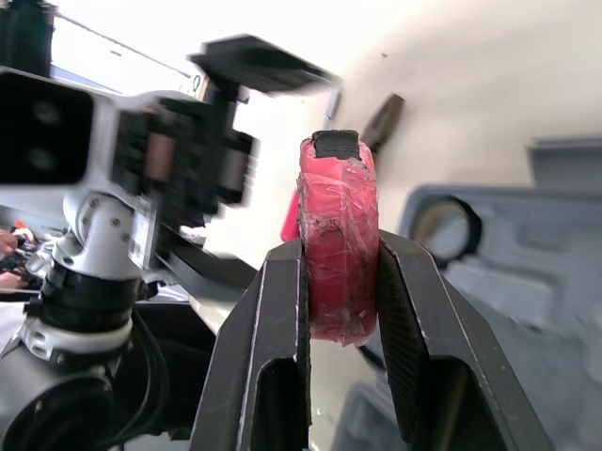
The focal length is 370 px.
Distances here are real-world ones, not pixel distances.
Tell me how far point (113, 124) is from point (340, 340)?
0.444 ft

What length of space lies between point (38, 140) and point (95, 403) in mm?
205

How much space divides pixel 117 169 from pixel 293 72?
8.7 cm

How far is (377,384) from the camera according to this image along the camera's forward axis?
0.21 metres

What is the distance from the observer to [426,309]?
0.212 ft

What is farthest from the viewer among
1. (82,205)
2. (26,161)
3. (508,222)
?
(82,205)

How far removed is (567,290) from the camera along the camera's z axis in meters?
0.15

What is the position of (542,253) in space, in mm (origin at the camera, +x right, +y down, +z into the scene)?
(108, 12, 164)

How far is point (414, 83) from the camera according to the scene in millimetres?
285

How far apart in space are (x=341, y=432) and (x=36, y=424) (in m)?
0.20

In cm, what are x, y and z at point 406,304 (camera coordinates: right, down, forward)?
(1.9, 1.4, 6.6)

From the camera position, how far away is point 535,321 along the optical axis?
158 mm

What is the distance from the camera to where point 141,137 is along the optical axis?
15.3cm

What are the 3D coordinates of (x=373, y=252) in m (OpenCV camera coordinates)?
(0.017, 0.006, 0.084)

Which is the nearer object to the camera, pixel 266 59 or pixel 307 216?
pixel 307 216

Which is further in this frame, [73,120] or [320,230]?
[73,120]

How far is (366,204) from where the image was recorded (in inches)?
3.30

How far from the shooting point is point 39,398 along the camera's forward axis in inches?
9.44

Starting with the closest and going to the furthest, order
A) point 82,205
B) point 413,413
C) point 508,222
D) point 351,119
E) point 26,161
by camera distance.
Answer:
point 413,413, point 26,161, point 508,222, point 82,205, point 351,119

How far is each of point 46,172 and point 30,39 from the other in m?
0.05

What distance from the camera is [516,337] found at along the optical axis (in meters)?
0.16

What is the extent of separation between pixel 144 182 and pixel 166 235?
0.082ft

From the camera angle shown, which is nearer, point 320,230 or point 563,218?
point 320,230
